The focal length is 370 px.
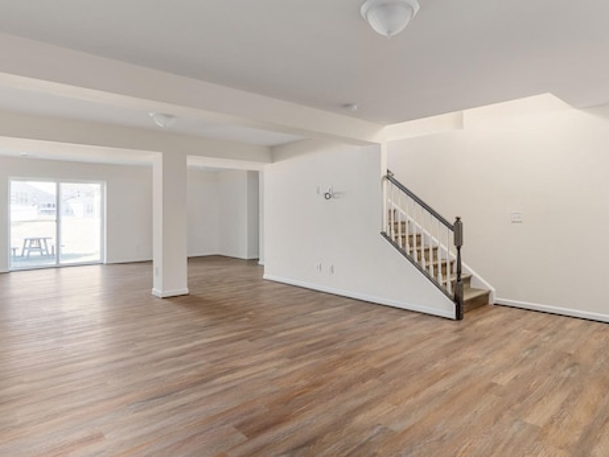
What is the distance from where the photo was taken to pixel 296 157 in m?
6.73

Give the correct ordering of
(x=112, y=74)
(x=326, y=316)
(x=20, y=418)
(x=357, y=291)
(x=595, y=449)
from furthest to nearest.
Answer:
(x=357, y=291)
(x=326, y=316)
(x=112, y=74)
(x=20, y=418)
(x=595, y=449)

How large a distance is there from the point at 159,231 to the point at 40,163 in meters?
5.17

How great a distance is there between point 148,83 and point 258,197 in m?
7.61

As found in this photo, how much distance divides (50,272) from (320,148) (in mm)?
6689

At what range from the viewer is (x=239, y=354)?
11.6 ft

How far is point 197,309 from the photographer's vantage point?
17.2 feet

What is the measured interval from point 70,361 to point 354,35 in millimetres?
3595

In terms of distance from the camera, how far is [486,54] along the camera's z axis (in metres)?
2.77

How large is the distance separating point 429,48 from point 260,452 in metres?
2.88

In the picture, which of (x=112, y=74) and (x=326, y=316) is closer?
(x=112, y=74)

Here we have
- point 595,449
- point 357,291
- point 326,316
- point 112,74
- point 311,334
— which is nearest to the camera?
point 595,449

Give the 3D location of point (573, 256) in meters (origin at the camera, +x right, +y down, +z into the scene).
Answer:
(3.32, 0.35, 4.32)

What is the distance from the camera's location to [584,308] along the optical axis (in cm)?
427

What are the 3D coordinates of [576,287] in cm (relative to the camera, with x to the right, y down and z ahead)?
(335, 72, 433)

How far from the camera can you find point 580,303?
430 cm

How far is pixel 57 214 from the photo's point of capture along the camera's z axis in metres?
9.55

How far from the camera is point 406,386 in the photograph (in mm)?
2784

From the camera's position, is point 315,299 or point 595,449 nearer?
point 595,449

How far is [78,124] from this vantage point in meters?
5.27

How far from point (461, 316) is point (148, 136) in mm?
5126

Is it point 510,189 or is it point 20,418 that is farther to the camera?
point 510,189

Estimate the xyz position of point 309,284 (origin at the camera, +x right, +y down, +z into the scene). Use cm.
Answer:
(12, 98, 657)
